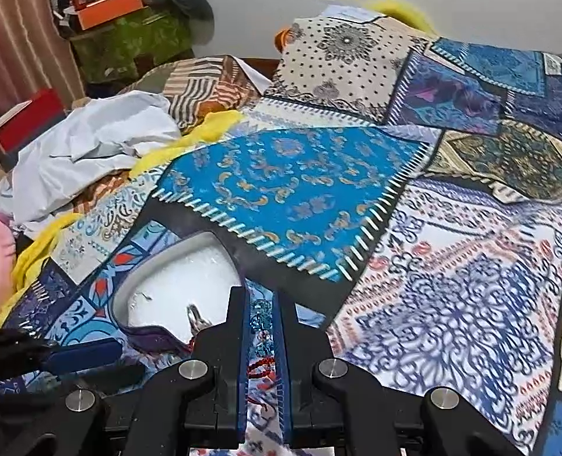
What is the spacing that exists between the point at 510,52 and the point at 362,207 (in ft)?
2.142

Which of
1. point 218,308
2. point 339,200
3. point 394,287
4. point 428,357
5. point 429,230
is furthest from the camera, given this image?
point 339,200

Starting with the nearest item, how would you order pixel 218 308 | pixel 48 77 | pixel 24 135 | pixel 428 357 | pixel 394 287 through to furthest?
1. pixel 428 357
2. pixel 218 308
3. pixel 394 287
4. pixel 24 135
5. pixel 48 77

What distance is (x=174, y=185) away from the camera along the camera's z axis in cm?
35.2

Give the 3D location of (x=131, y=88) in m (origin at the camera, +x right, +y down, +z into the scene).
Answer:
(-0.493, -0.462, 1.061)

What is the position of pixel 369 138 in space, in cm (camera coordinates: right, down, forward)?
(11.1, -11.0, 42.9)

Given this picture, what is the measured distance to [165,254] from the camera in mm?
267

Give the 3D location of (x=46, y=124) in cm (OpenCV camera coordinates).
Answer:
(-76.8, -33.6, 97.1)

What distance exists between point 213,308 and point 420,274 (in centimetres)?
15.4

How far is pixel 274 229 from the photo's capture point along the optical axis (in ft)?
1.027

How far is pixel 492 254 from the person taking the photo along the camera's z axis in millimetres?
230

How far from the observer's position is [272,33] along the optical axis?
1.479 m

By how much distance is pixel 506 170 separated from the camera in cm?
35.8

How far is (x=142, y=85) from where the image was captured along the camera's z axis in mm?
1054

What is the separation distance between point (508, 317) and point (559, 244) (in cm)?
9.2

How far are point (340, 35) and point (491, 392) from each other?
0.598m

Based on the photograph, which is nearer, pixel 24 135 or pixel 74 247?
pixel 74 247

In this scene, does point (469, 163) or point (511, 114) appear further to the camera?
point (511, 114)

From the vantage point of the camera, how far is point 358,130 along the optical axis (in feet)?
1.431

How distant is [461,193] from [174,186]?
28.0 cm

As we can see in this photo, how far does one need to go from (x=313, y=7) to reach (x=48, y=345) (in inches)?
60.49

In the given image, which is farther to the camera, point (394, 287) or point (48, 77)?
point (48, 77)

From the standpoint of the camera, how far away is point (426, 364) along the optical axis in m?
0.173
